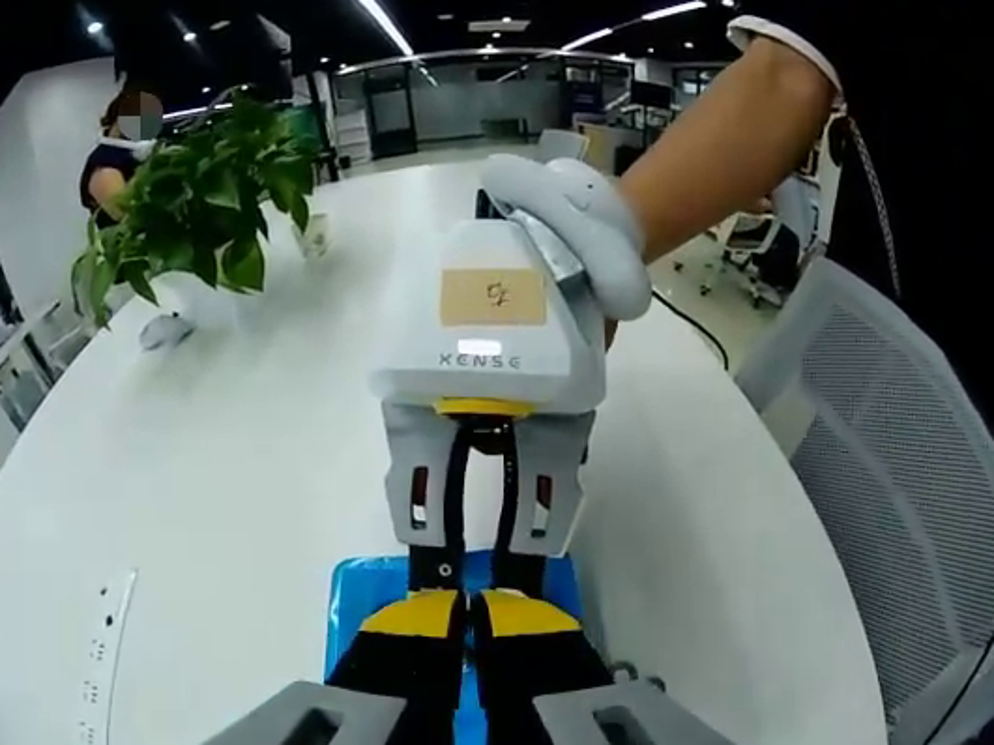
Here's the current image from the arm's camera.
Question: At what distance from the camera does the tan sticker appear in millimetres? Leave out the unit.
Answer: 90

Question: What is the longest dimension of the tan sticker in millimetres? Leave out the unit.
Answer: 24

